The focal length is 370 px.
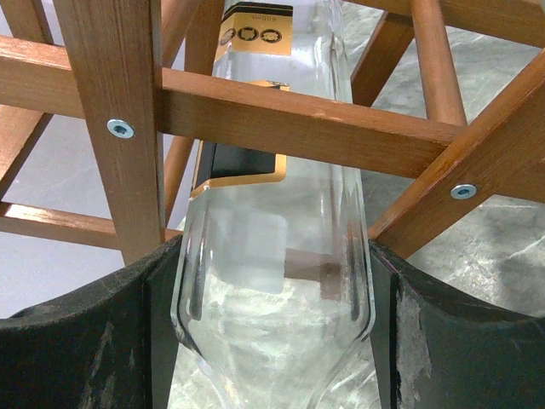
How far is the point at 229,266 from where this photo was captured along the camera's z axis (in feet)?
0.386

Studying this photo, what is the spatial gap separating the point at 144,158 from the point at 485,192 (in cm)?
11.3

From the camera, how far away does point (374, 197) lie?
23.4 cm

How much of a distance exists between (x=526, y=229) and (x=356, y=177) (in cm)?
10.2

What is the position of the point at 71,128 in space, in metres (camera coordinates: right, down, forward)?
(-0.159, -0.060, 0.299)

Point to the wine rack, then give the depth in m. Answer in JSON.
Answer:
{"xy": [283, 106], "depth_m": 0.109}

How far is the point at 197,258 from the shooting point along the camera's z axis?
0.120 metres

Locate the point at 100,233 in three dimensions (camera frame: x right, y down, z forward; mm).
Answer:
(-86, 14, 189)

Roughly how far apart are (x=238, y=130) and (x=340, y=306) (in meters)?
0.063

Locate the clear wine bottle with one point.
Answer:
(266, 196)

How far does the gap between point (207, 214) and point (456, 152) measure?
81 millimetres

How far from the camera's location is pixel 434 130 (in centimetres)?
11.5

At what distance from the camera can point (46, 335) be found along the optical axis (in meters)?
0.066

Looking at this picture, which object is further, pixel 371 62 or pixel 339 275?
pixel 371 62

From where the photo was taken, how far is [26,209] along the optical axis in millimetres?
194

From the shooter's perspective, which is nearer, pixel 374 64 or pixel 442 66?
pixel 442 66

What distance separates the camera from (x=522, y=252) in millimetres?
168

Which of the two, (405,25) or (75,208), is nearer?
(405,25)

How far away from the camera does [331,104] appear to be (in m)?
0.113
